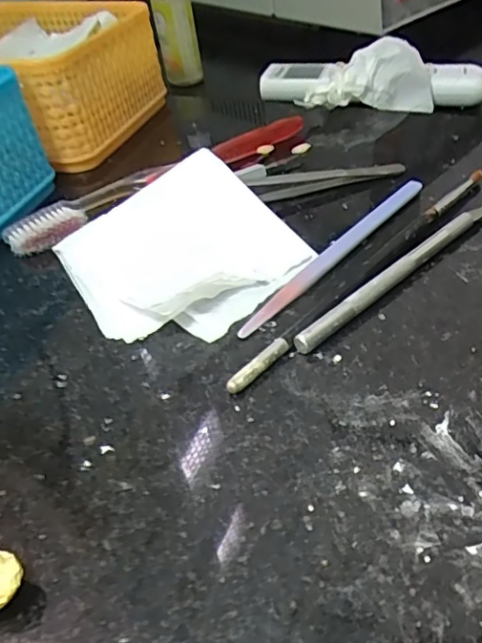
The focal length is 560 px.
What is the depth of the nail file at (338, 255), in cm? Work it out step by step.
Endpoints: (238, 338), (418, 180)
Real size ≈ 11.2 cm
Size in pixels = √((418 - 238)² + (338 - 180)²) = 240 px
Distance from the camera = focal length × real size / size in pixels = 560 × 11.2 / 240 = 26.1 cm
